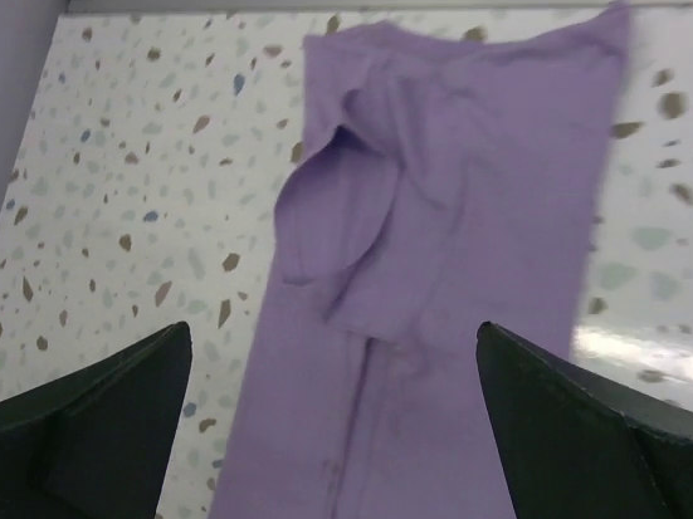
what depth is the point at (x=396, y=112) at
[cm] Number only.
38.4
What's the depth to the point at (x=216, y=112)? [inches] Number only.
18.7
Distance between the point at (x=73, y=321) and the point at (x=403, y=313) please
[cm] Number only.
34.8
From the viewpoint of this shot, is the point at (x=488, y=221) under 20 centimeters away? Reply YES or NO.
NO
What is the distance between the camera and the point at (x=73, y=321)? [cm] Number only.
49.8
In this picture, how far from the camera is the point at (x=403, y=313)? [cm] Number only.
37.1
